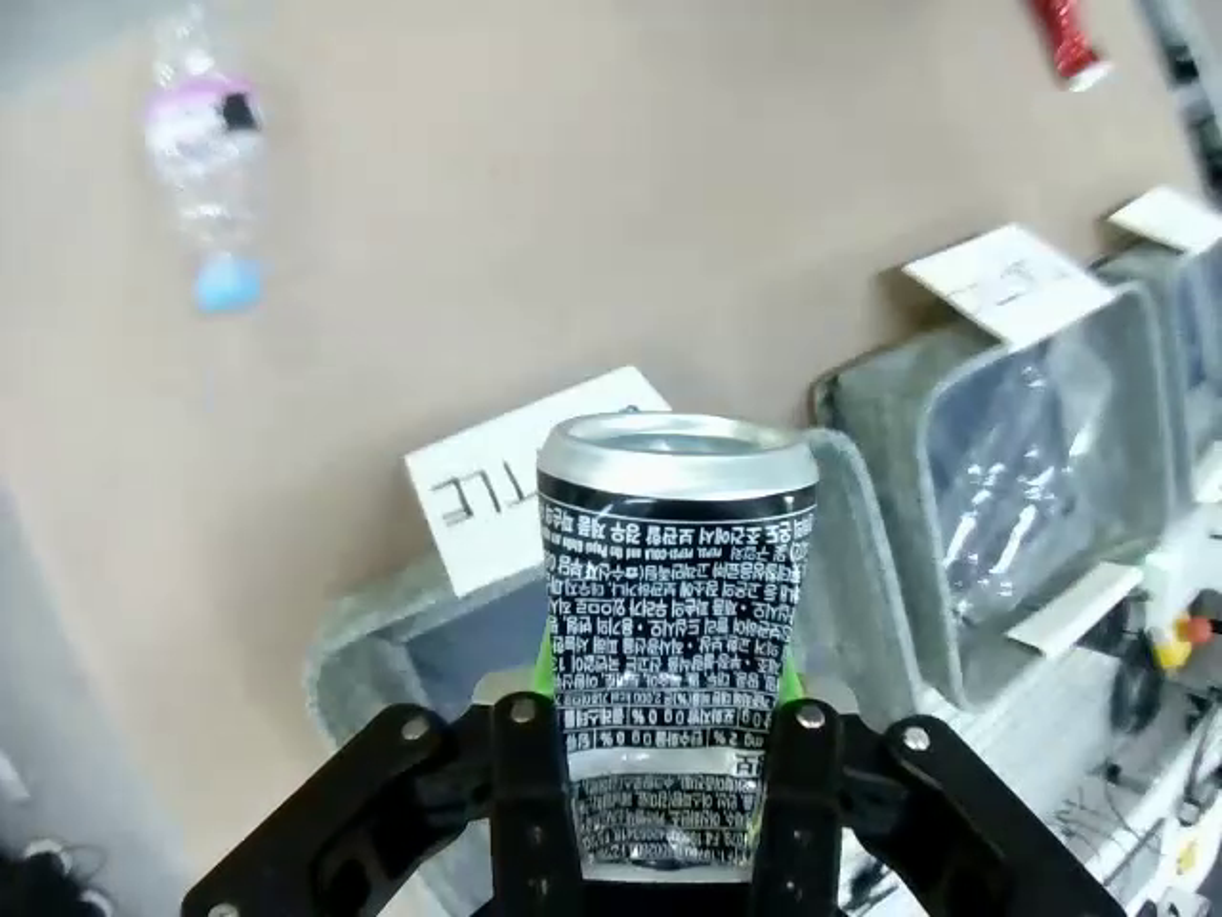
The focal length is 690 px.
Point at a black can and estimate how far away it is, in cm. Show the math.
Location: (678, 575)
Edges: (547, 638), (789, 655)
Size in the image = sqrt((789 - 547)**2 + (655 - 638)**2) = 243 px
Actual size ~ 4.0 cm
Distance from the camera = focal length * actual size / size in the image = 690 * 4.0 / 243 = 11.4 cm
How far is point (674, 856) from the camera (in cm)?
11.4
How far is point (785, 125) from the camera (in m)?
0.41
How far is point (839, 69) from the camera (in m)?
0.41
